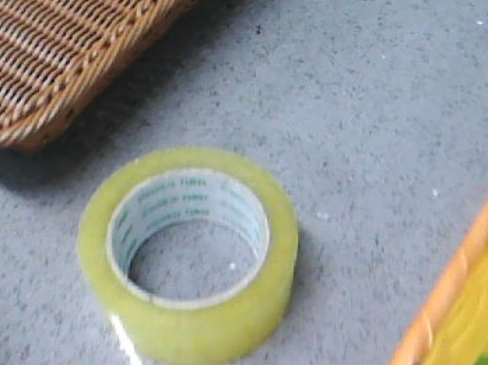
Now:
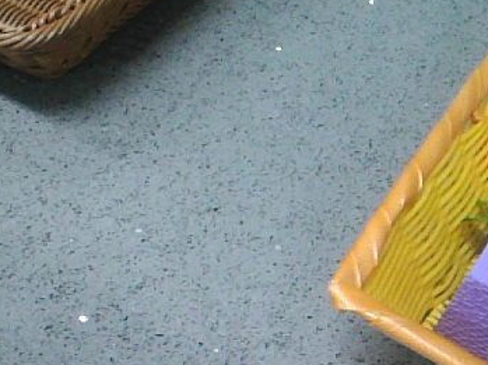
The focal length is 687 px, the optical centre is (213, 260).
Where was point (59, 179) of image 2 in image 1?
[39, 279]
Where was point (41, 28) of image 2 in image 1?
[15, 125]
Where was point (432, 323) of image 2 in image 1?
out of view
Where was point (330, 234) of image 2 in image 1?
[331, 353]
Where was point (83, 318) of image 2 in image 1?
out of view
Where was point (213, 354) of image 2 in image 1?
out of view
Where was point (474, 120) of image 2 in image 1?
out of view
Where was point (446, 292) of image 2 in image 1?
out of view
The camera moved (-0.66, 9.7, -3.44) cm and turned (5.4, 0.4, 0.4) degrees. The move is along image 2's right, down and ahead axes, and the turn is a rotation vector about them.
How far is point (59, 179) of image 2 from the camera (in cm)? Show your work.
Match in image 1: (39, 279)
Lens distortion: small
Without the rotation = (39, 279) rotated by (-5.4, -0.4, -0.4) degrees = (33, 346)
Parallax in y = 346 − 179 = 167 px
Pixels from centre = 346 − 260 = 86 px
Depth = (focal length × move down − pixels from centre × move ahead) ÷ parallax = (687 × 9.7 − 86 × (-3.44)) ÷ 167 = (6663.9 − (-295.84)) ÷ 167 = 6959.74 ÷ 167 = 41.7 cm
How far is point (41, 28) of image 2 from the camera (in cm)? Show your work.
Match in image 1: (15, 125)
Lens distortion: small
Without the rotation = (15, 125) rotated by (-5.4, -0.4, -0.4) degrees = (12, 192)
Parallax in y = 192 − 28 = 164 px
Pixels from centre = 192 − 260 = -68 px
Depth = (focal length × move down − pixels from centre × move ahead) ÷ parallax = (687 × 9.7 − (-68) × (-3.44)) ÷ 164 = (6663.9 − 233.92) ÷ 164 = 6429.98 ÷ 164 = 39.2 cm
